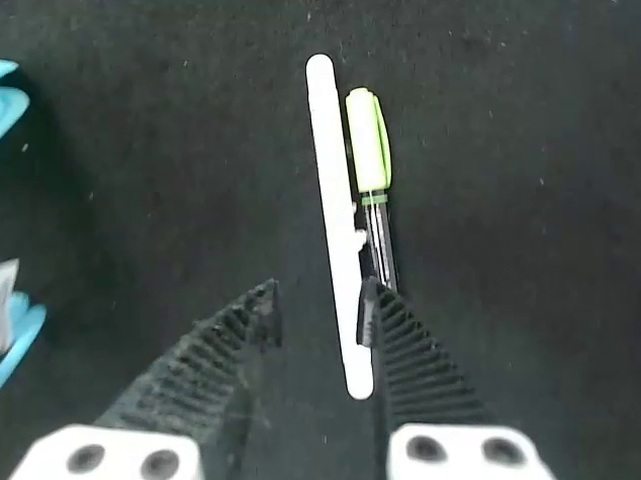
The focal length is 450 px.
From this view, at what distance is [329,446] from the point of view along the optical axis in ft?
0.697

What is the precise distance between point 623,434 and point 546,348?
0.182 ft

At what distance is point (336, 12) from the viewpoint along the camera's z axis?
212mm

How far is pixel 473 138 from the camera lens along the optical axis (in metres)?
0.211

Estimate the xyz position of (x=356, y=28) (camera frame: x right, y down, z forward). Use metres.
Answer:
(0.017, -0.098, 0.212)

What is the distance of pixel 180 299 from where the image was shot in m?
0.211

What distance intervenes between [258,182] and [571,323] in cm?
16.0

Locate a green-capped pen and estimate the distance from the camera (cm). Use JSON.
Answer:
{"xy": [367, 160], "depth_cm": 20.1}

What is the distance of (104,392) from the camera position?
0.212m

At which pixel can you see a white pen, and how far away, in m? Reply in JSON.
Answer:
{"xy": [333, 201], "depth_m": 0.201}

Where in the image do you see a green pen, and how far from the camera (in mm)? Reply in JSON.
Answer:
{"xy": [367, 139], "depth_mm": 201}

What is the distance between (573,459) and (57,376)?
0.243 metres

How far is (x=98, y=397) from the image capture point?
21.2 cm

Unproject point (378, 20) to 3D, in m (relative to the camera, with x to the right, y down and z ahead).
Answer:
(0.027, -0.102, 0.212)

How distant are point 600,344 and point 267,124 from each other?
18.5 centimetres

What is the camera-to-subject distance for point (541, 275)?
21.1cm

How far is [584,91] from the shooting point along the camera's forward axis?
211mm
